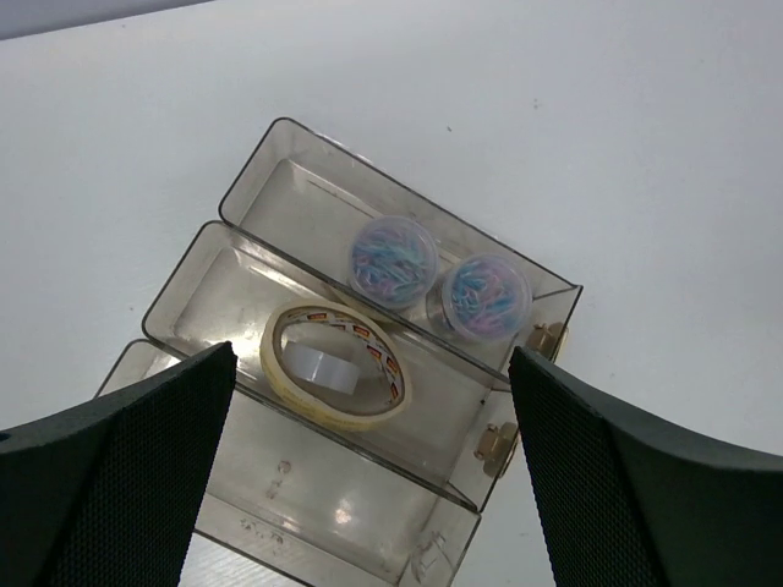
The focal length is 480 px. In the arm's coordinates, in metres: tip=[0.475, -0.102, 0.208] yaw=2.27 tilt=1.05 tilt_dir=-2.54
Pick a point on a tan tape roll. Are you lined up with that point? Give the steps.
Tan tape roll: at (333, 314)
Where the gripper would land if it went straight down: (337, 364)
Error right in the image ≈ -0.002 m
Error up in the image ≈ 0.033 m
Image right, in the arm's axes = (cos(yaw), sin(yaw)) = (cos(2.27), sin(2.27)) = (-0.644, 0.765)
Image up, in the arm's axes = (-sin(yaw), cos(yaw)) = (-0.765, -0.644)
Move = error right * image right + error up * image up = -0.002 * (-0.644, 0.765) + 0.033 * (-0.765, -0.644) = (-0.024, -0.023) m
New position = tip + move = (0.475, -0.102) + (-0.024, -0.023) = (0.451, -0.125) m
Length of the move = sqrt((-0.024)^2 + (-0.023)^2) = 0.033 m
Lined up (within 0.02 m)? 0.033 >= 0.02, so no
